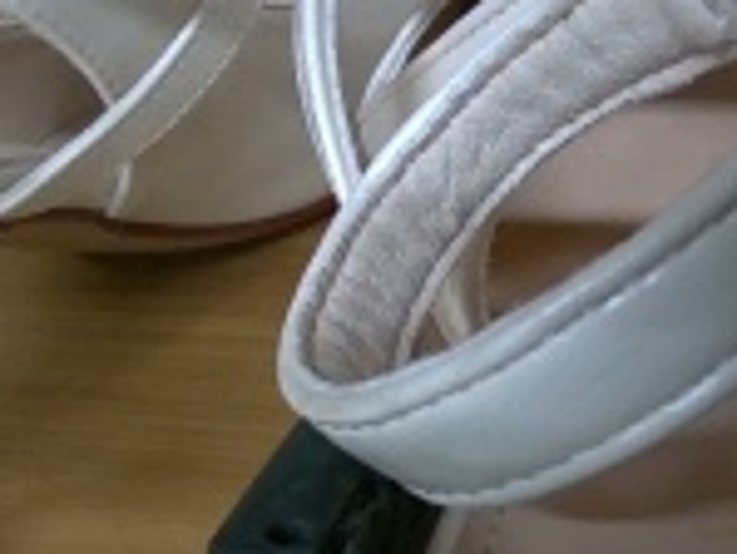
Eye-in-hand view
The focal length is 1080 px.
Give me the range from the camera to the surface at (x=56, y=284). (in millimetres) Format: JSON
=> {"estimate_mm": 247}
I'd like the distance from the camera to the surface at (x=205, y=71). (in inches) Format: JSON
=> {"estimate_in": 7.1}
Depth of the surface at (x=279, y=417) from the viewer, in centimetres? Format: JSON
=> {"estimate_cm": 19.6}
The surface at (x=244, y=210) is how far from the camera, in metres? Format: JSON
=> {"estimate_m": 0.223}
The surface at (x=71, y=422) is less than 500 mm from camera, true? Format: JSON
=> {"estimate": true}
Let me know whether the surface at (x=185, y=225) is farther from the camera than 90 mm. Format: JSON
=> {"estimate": true}
